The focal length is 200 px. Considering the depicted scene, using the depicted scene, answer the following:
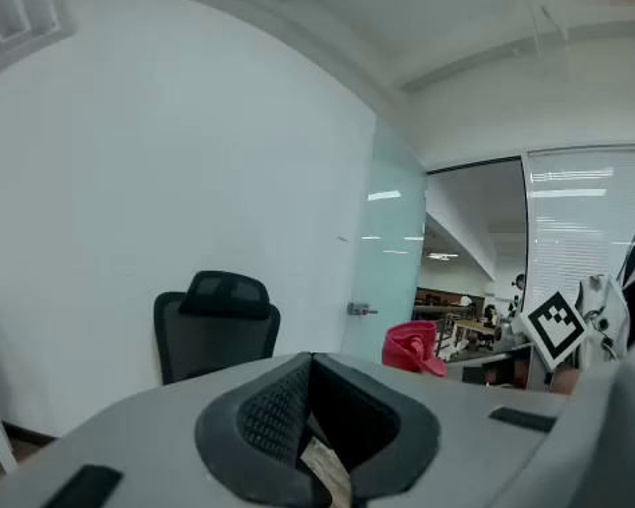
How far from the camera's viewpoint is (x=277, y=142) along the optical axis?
976mm

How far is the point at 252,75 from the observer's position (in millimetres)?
863

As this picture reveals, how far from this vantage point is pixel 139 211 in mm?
628

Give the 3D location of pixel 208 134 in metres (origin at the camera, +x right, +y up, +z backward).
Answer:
(-0.492, 0.545, -0.769)

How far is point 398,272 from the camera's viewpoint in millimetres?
1528

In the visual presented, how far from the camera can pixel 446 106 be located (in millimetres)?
1658

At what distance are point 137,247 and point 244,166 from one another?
1.918 feet

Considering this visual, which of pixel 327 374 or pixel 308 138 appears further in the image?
pixel 308 138

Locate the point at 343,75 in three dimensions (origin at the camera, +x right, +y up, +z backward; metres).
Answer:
(0.211, 1.373, -1.256)

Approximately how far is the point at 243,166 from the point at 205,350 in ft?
2.69

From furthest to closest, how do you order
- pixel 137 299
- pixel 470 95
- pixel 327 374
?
pixel 470 95 → pixel 137 299 → pixel 327 374

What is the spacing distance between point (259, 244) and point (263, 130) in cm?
59.2

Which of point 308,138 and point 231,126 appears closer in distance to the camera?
point 231,126

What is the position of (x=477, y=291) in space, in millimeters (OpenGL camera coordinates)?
(4340, -1011, -4650)

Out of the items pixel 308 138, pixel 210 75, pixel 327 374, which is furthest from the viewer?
pixel 308 138

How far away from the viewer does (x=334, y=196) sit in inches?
47.23

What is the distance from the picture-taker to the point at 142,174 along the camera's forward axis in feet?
2.04

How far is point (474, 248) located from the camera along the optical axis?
11.692ft

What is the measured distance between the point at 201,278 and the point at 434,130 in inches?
93.69

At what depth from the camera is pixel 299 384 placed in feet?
0.30

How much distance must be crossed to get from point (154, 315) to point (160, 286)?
14.2 centimetres

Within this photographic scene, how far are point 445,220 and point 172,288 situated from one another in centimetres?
305.7

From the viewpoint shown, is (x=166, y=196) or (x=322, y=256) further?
(x=322, y=256)
